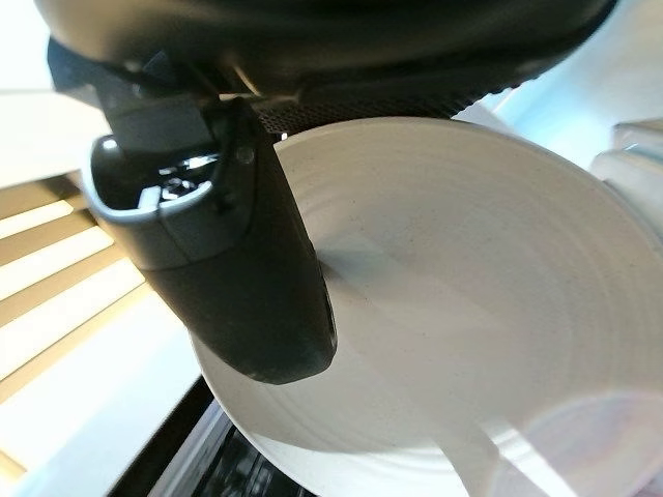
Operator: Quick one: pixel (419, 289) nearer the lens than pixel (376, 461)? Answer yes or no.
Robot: Yes.
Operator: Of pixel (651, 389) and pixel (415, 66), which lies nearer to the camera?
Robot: Pixel (415, 66).
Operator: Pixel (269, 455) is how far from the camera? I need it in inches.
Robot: Approximately 6.6 in.
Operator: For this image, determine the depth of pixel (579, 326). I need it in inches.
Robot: Approximately 4.9 in.
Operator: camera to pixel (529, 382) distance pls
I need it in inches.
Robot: Approximately 5.5 in.
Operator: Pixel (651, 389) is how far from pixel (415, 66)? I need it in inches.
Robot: Approximately 5.3 in.
